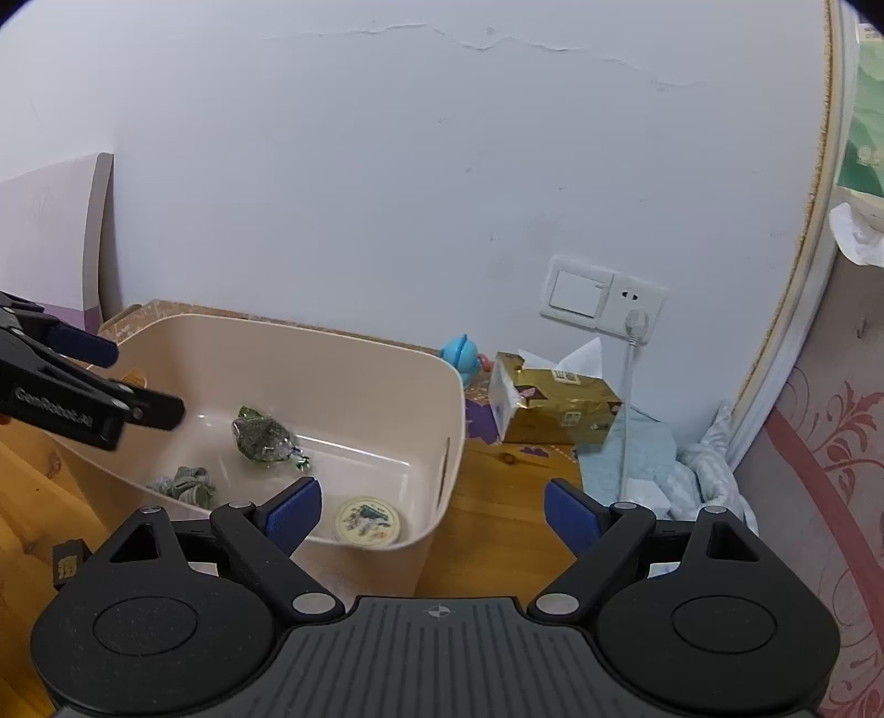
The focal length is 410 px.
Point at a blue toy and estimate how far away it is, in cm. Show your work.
Pixel: (462, 352)
Edge pixels: (450, 340), (476, 373)
Span in pixels = √((476 − 450)² + (373 − 340)²) = 42 px
Real span ≈ 5.1 cm
Depth = focal length × real span / span in pixels = 410 × 5.1 / 42 = 49.8 cm
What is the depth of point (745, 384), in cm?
56.2
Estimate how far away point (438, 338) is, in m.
0.603
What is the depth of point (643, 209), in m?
0.463
